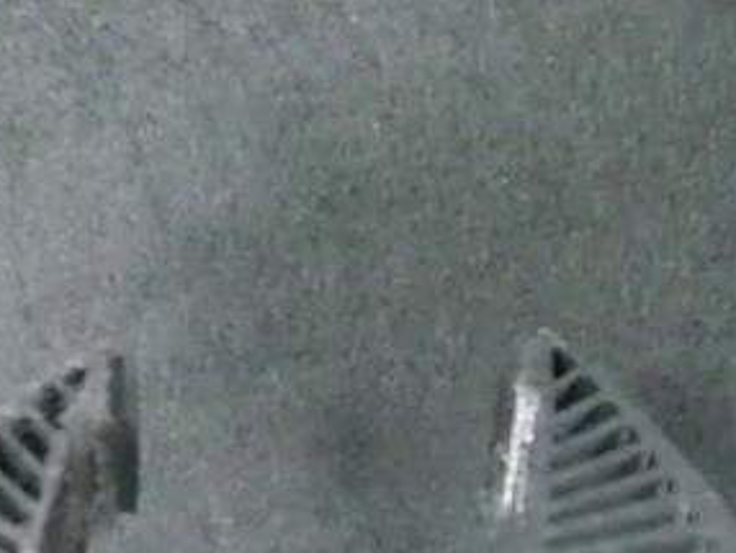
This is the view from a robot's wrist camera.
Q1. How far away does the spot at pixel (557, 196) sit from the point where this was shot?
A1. Estimated at 0.156 metres.

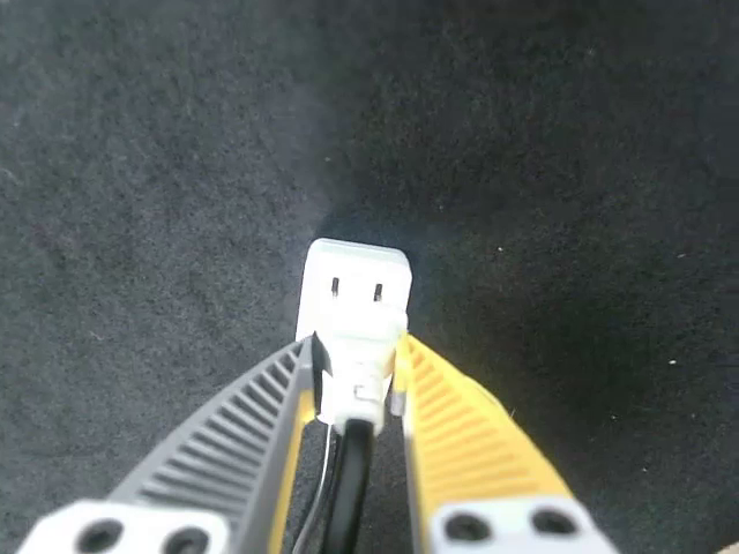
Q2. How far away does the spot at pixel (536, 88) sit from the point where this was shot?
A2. Estimated at 0.144 metres.

